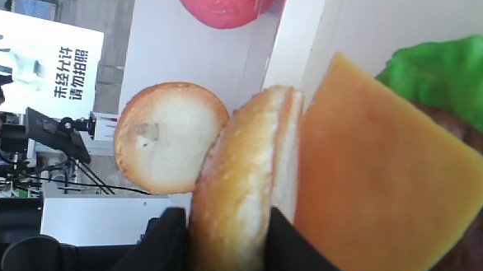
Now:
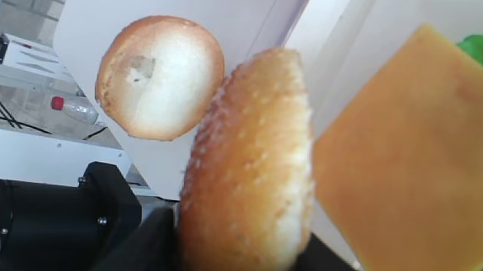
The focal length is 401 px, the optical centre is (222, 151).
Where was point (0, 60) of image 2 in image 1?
[92, 136]
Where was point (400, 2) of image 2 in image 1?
[357, 24]
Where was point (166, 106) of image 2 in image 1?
[179, 162]
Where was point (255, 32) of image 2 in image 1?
[248, 78]
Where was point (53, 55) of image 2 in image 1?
hidden
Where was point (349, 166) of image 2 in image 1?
[301, 200]
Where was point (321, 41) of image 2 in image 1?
[298, 76]
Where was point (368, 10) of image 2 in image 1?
[332, 38]
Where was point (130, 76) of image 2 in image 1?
[138, 142]
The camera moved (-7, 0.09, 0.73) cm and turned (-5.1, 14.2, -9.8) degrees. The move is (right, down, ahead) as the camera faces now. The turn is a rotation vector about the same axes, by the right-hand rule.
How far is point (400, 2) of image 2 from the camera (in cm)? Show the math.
Match in image 1: (357, 24)
Lens distortion: small
Without the rotation = (357, 24) rotated by (5.1, -14.2, 9.8) degrees = (277, 8)
Disparity in x = 277 - 400 = -123 px
Pixels from centre = 277 - 222 = 55 px
Depth = (focal length * move right - pixels from centre * move ahead) / disparity = (401 * (-7) - 55 * 0.73) / (-123) = (-2807 - 40.15) / (-123) = -2847.15 / (-123) = 23.1 cm
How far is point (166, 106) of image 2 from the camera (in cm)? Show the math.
Match in image 1: (179, 162)
Lens distortion: small
Without the rotation = (179, 162) rotated by (5.1, -14.2, 9.8) degrees = (76, 109)
Disparity in x = 76 - 166 = -90 px
Pixels from centre = 76 - 222 = -146 px
Depth = (focal length * move right - pixels from centre * move ahead) / disparity = (401 * (-7) - (-146) * 0.73) / (-90) = (-2807 - (-106.58)) / (-90) = -2700.42 / (-90) = 30.0 cm
